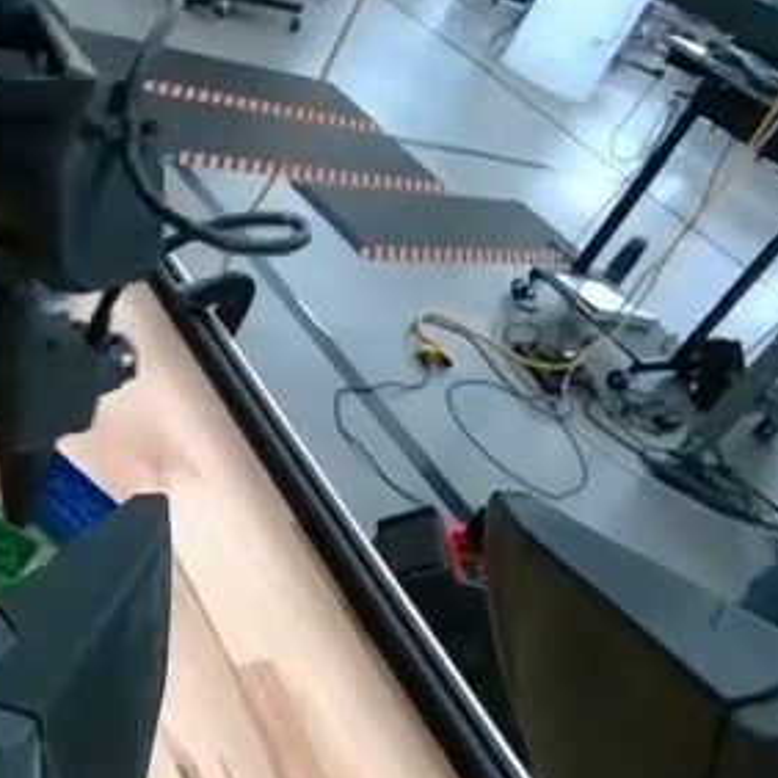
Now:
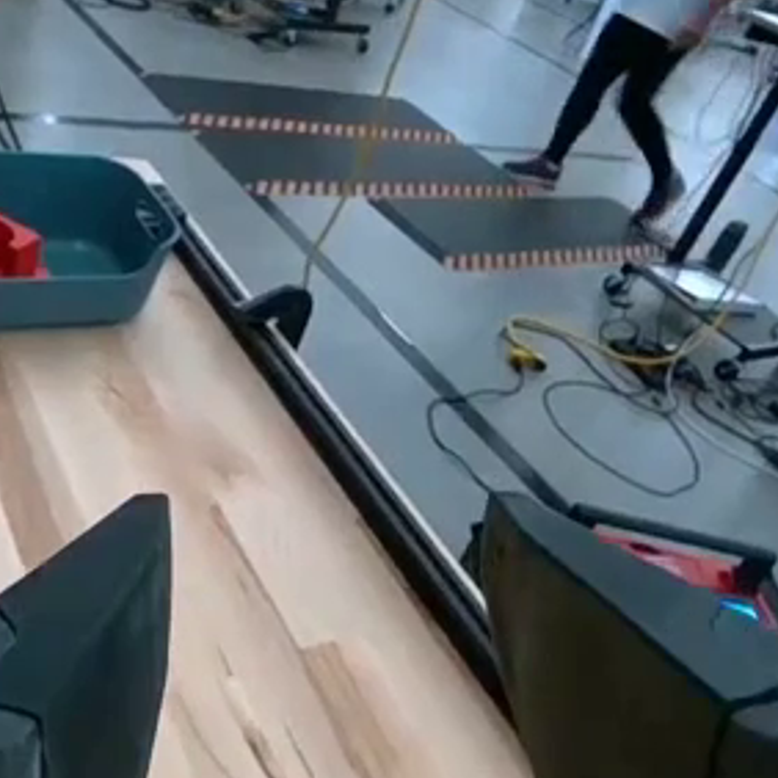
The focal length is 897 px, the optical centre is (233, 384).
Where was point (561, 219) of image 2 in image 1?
[475, 219]
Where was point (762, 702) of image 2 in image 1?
on the gripper
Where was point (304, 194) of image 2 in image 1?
[227, 169]
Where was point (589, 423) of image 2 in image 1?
[488, 422]
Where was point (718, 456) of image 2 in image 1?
[605, 463]
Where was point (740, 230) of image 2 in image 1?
[640, 246]
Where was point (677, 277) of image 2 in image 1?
[581, 287]
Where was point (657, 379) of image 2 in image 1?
[555, 384]
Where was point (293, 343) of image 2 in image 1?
[231, 330]
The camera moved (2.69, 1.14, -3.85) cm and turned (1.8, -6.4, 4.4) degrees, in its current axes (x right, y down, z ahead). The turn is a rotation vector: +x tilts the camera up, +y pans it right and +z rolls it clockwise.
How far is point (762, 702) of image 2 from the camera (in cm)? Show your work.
Match in image 1: it moves with the camera, so can't triangulate
Estimated depth ≈ 6.0 cm
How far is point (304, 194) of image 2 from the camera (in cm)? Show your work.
Match in image 1: (227, 169)
Lens distortion: small
With the camera's turn undone = (227, 169) rotated by (-1.8, 6.4, -4.4) degrees = (312, 195)
Shift in x = 312 - 304 = 8 px, too small to triangulate
Estimated depth ≈ 348.9 cm
